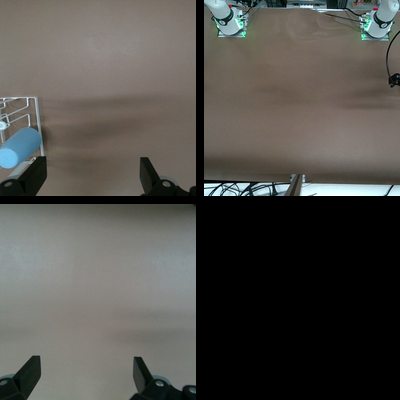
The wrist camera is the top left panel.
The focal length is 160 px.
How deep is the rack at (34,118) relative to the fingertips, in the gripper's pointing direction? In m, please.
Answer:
about 0.346 m
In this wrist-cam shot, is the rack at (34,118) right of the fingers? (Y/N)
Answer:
N
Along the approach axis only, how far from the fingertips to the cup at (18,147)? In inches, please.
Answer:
about 9.1 in
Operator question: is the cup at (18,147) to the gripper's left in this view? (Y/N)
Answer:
Y
